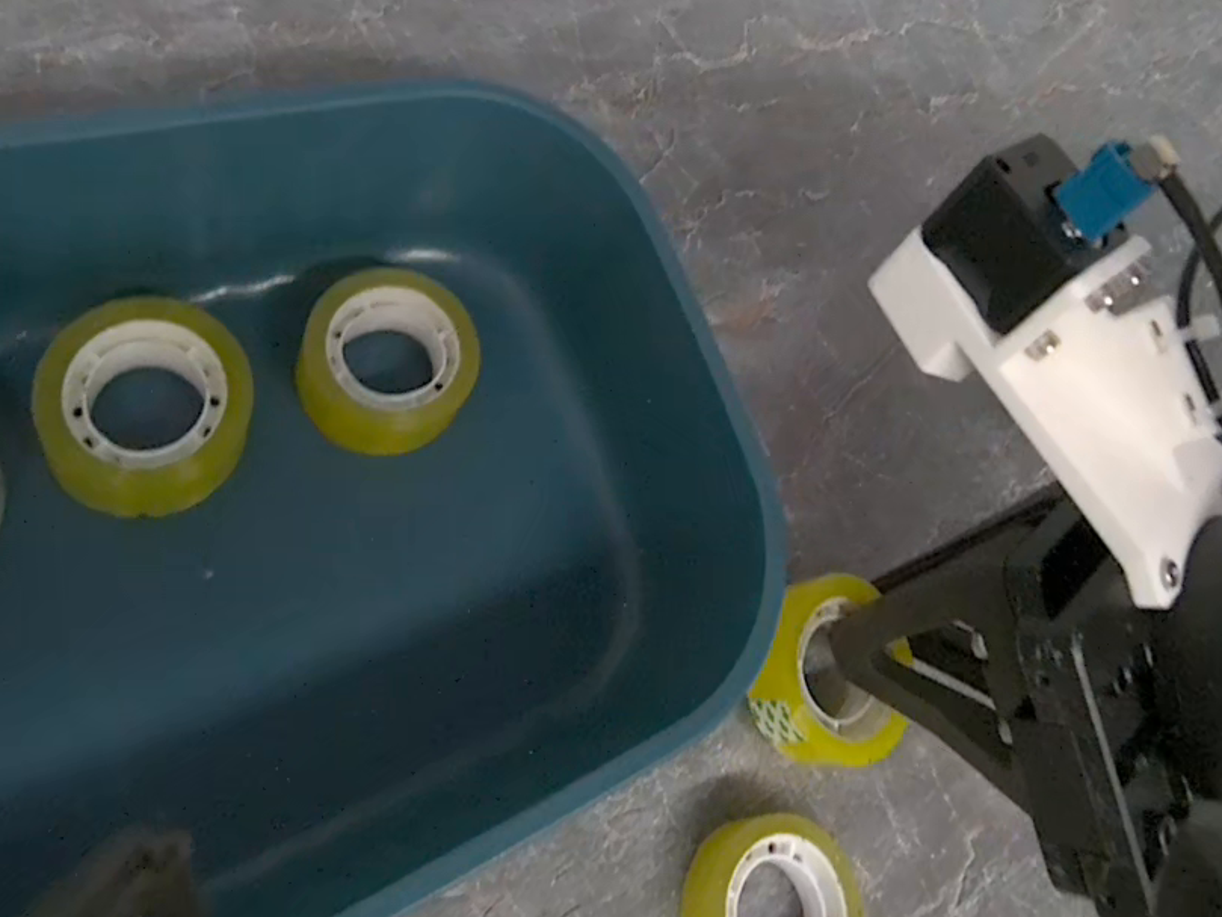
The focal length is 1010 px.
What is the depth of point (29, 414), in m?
0.25
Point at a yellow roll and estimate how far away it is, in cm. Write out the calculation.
Position in the image: (141, 331)
Edges: (142, 298), (142, 515)
Size in pixels = 515 − 298 = 217 px
Physical size ≈ 5.0 cm
Depth = focal length × physical size / size in pixels = 1010 × 5.0 / 217 = 23.3 cm
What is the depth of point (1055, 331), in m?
0.22
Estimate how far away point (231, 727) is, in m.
0.24
